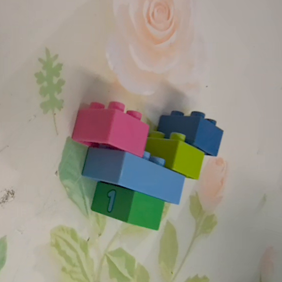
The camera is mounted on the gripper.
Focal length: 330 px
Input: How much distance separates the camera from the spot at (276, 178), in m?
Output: Approximately 0.439 m.
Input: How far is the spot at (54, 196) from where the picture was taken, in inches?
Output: Approximately 8.1 in.
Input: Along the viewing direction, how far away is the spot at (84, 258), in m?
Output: Approximately 0.229 m.
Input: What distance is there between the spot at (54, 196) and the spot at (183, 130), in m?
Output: Approximately 0.107 m.
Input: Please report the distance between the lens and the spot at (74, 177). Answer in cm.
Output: Approximately 21.6 cm.
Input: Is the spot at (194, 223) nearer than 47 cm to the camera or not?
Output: Yep.
